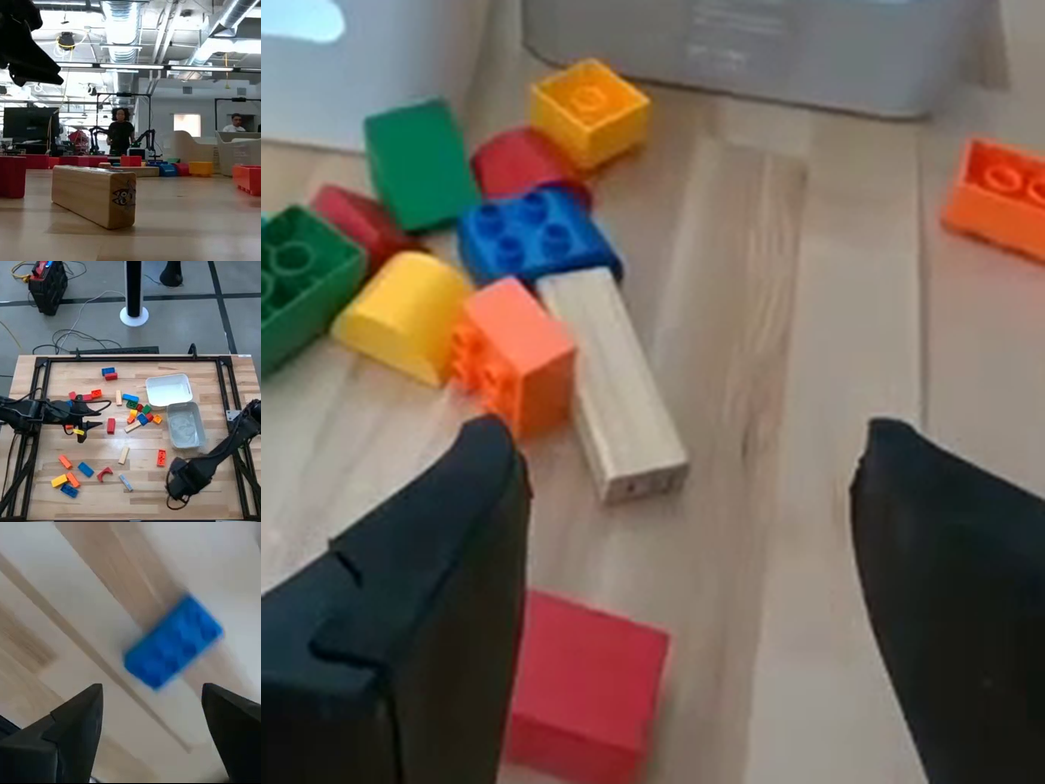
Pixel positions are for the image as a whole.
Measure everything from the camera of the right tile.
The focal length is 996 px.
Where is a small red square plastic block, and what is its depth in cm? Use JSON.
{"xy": [590, 693], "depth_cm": 21.6}
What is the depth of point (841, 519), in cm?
28.7
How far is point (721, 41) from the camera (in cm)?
39.4
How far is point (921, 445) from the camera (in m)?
0.10
